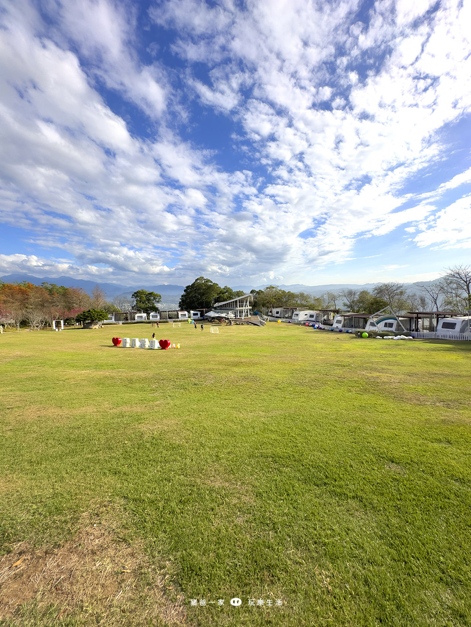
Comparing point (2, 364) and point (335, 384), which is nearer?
point (335, 384)

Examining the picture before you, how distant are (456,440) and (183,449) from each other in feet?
19.8

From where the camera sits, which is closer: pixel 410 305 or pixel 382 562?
pixel 382 562

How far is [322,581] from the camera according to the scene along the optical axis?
2.71 m

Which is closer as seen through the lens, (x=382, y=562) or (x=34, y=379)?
(x=382, y=562)

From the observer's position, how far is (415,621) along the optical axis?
7.71ft

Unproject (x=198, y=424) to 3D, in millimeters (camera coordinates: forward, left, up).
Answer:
(6348, 953, -2866)

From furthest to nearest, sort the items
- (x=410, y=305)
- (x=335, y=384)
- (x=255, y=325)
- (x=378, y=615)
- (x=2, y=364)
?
(x=410, y=305), (x=255, y=325), (x=2, y=364), (x=335, y=384), (x=378, y=615)

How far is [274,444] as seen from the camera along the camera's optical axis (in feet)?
17.6

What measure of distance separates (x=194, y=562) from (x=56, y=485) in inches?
113

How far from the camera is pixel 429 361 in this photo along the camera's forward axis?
1361 centimetres

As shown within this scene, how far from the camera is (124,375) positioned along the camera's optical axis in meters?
11.4

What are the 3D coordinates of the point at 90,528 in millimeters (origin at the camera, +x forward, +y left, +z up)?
(3371, 1983, -2954)

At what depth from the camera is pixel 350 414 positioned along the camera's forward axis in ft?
22.5

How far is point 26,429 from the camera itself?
20.3 ft

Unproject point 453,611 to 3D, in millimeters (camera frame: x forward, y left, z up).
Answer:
(2426, -2151, -2943)

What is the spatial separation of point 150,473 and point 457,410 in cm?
829

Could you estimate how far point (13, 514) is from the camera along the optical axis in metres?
3.60

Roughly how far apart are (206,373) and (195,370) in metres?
0.84

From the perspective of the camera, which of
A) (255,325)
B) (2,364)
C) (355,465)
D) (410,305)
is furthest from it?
(410,305)

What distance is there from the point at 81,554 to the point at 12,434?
455 cm

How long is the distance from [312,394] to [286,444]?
342cm

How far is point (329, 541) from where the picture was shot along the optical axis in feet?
10.3
